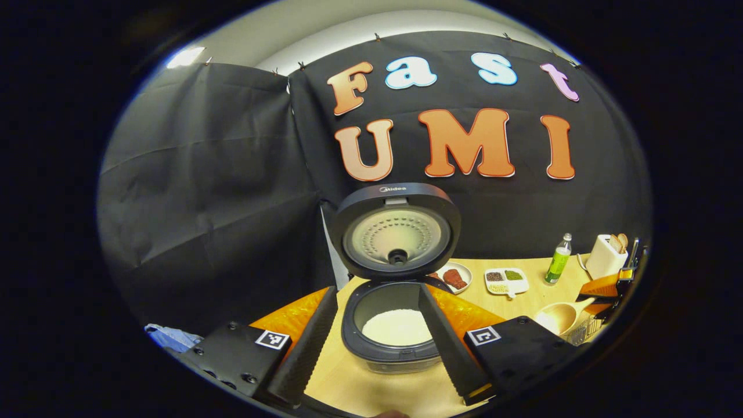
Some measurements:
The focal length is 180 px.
Would the rice cooker lid go between two walls 15 cm apart? Answer in JSON.
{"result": false}
How far away from the viewer does the rice cooker lid sit (cm)? Answer in JSON.
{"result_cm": 34}
